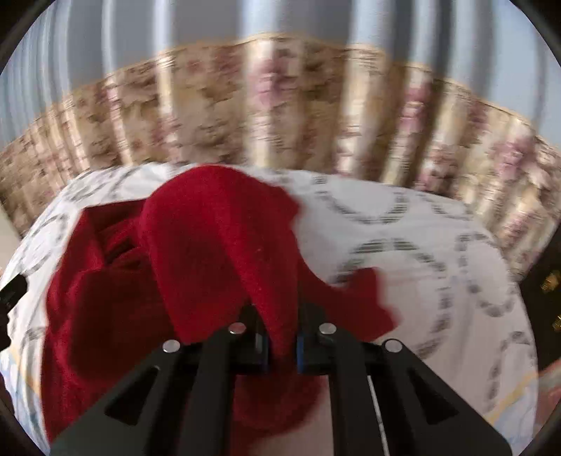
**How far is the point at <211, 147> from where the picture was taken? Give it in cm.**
50.7 centimeters

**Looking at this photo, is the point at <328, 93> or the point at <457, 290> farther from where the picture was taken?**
the point at <328, 93>

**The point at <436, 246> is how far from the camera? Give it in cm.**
26.6 centimeters

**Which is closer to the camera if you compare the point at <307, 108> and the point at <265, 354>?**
the point at <265, 354>

